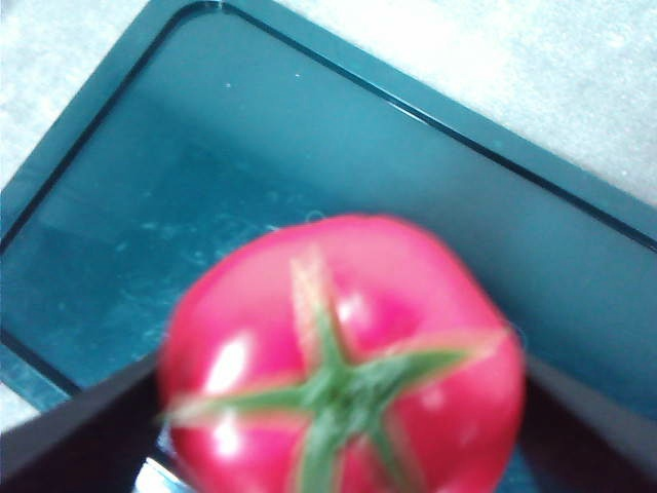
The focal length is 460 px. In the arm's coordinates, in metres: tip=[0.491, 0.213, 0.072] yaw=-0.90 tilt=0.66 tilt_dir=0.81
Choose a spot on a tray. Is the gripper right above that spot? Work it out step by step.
Tray: pixel (205, 155)
Where the gripper would land: (340, 356)
Error right in the image ≈ -0.048 m
Error up in the image ≈ 0.068 m
Image right, in the arm's axes = (cos(yaw), sin(yaw)) = (cos(-0.90), sin(-0.90)) = (0.622, -0.783)
Image up, in the arm's axes = (-sin(yaw), cos(yaw)) = (0.783, 0.622)
Move = error right × image right + error up × image up = -0.048 × (0.622, -0.783) + 0.068 × (0.783, 0.622) = (0.023, 0.080) m
New position = tip + move = (0.491, 0.213) + (0.023, 0.080) = (0.514, 0.293) m
Length of the move = √(0.023² + 0.080²) = 0.083 m
Lined up (within 0.02 m)? 0.083 ≥ 0.02, so no
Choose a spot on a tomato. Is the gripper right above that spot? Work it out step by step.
Tomato: pixel (345, 361)
Where the gripper would land: (340, 356)
Error right in the image ≈ 0.005 m
Error up in the image ≈ -0.002 m
Image right, in the arm's axes = (cos(yaw), sin(yaw)) = (cos(-0.90), sin(-0.90)) = (0.622, -0.783)
Image up, in the arm's axes = (-sin(yaw), cos(yaw)) = (0.783, 0.622)
Move = error right × image right + error up × image up = 0.005 × (0.622, -0.783) + (-0.002) × (0.783, 0.622) = (0.002, -0.005) m
New position = tip + move = (0.491, 0.213) + (0.002, -0.005) = (0.493, 0.208) m
Length of the move = √(0.002² + (-0.005)²) = 0.005 m
Lined up (within 0.02 m)? 0.005 < 0.02, so yes
